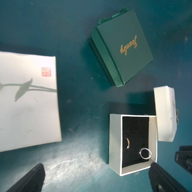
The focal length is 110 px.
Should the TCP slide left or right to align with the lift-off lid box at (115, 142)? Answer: Right
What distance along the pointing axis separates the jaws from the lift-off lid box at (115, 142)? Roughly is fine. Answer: 62 mm
